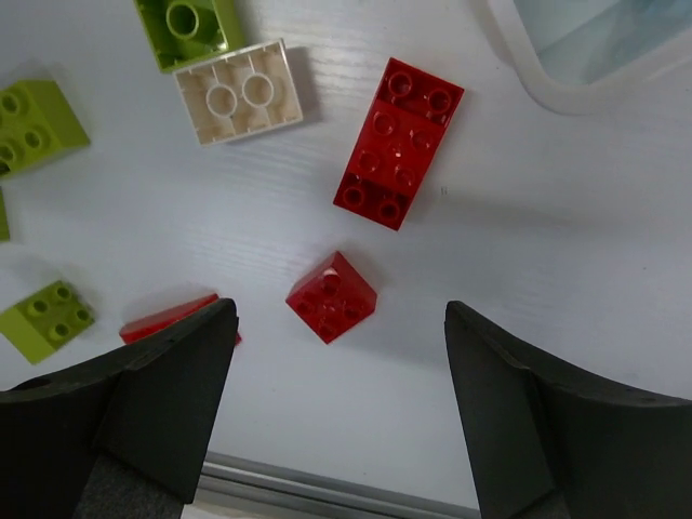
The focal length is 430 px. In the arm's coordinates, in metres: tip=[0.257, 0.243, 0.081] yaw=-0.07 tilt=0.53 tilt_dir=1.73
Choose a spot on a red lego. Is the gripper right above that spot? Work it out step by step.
Red lego: at (332, 297)
Going straight down, the gripper lands at: (362, 250)
Offset right in the image ≈ -0.012 m
Offset up in the image ≈ -0.017 m
Image right, in the arm's axes = (cos(yaw), sin(yaw)) = (cos(-0.07), sin(-0.07)) = (0.998, -0.070)
Image up, in the arm's axes = (-sin(yaw), cos(yaw)) = (0.070, 0.998)
Move = offset right * image right + offset up * image up = -0.012 * (0.998, -0.070) + (-0.017) * (0.070, 0.998) = (-0.013, -0.016) m
Target = tip + move = (0.257, 0.243) + (-0.013, -0.016) = (0.244, 0.227) m
Distance to move = sqrt((-0.013)^2 + (-0.016)^2) = 0.021 m
Lined up (within 0.02 m)? 0.021 >= 0.02, so no
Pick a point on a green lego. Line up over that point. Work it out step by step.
Green lego: at (44, 321)
Going straight down, the gripper lands at: (362, 250)
Offset right in the image ≈ -0.163 m
Offset up in the image ≈ -0.037 m
Image right, in the arm's axes = (cos(yaw), sin(yaw)) = (cos(-0.07), sin(-0.07)) = (0.998, -0.070)
Image up, in the arm's axes = (-sin(yaw), cos(yaw)) = (0.070, 0.998)
Move = offset right * image right + offset up * image up = -0.163 * (0.998, -0.070) + (-0.037) * (0.070, 0.998) = (-0.165, -0.026) m
Target = tip + move = (0.257, 0.243) + (-0.165, -0.026) = (0.092, 0.217) m
Distance to move = sqrt((-0.165)^2 + (-0.026)^2) = 0.167 m
Already lined up (within 0.02 m)? 0.167 >= 0.02, so no
